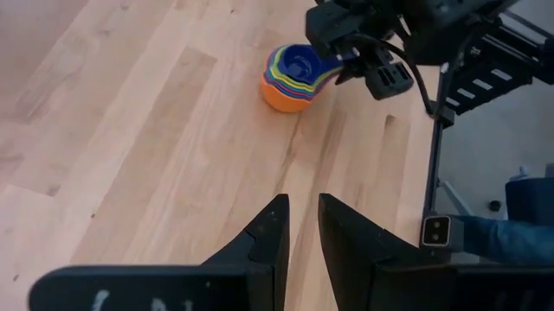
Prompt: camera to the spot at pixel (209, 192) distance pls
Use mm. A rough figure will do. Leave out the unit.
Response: 352

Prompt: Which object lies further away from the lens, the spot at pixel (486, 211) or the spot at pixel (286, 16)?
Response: spot at pixel (486, 211)

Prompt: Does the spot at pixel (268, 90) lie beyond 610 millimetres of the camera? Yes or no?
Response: no

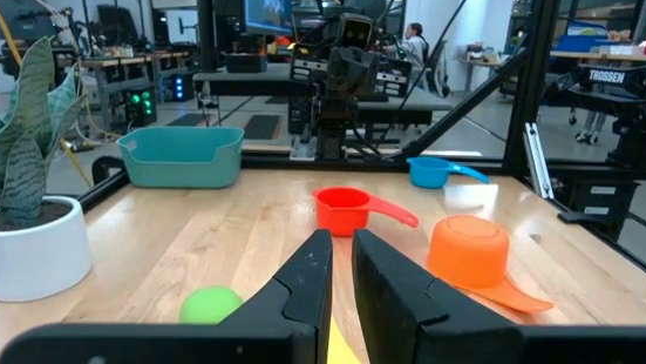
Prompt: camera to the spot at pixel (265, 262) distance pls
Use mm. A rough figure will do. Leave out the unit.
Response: 439

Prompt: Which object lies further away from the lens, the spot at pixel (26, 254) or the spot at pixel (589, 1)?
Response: spot at pixel (589, 1)

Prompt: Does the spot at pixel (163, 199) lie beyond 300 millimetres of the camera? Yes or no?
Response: yes

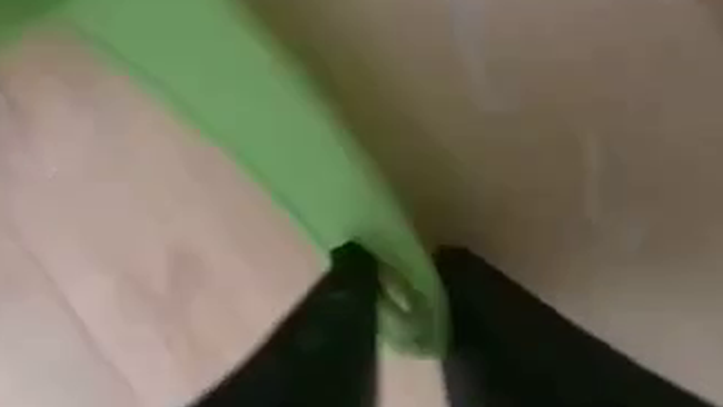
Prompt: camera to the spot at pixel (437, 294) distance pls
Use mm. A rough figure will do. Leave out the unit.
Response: 94

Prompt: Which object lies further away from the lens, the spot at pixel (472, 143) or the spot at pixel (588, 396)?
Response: spot at pixel (472, 143)

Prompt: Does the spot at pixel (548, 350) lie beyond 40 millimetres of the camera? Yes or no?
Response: yes

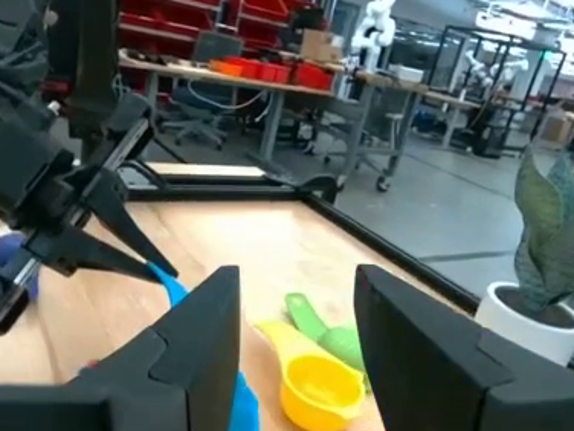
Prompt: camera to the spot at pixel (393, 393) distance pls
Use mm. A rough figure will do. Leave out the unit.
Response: 87

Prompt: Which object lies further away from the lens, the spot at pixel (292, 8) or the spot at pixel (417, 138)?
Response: spot at pixel (417, 138)

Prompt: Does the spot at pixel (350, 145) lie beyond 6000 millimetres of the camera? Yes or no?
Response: no

